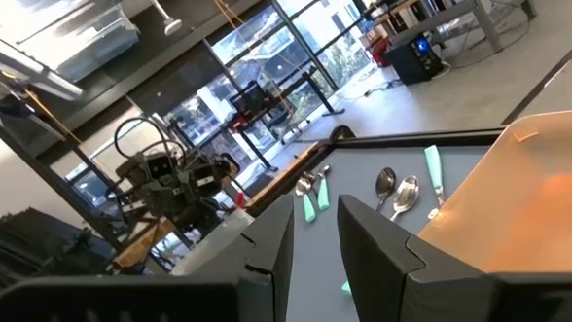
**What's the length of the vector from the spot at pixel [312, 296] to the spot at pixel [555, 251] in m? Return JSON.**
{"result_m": 0.25}

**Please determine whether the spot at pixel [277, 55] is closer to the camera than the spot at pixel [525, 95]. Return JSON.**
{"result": false}

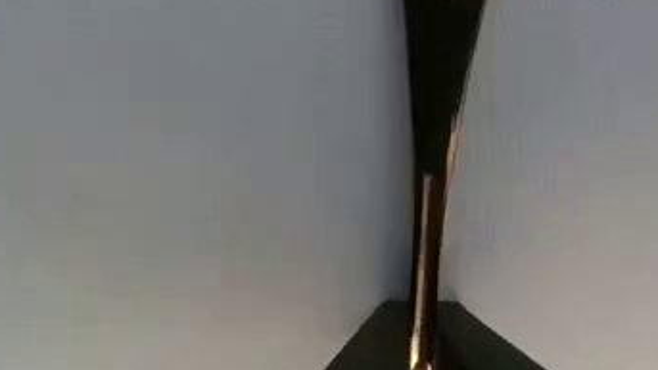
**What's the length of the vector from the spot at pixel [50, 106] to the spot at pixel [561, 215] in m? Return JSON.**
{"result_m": 0.07}

